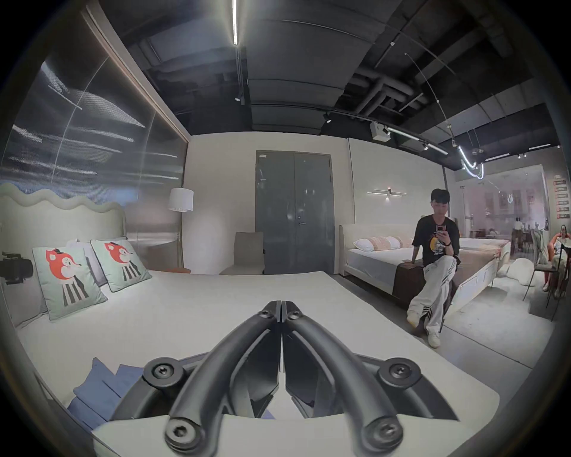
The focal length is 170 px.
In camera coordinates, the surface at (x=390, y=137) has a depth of 308 cm.
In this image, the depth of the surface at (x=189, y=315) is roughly 60 cm.
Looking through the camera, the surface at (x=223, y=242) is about 279 cm away.
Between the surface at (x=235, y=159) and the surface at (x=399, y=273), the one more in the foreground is the surface at (x=399, y=273).
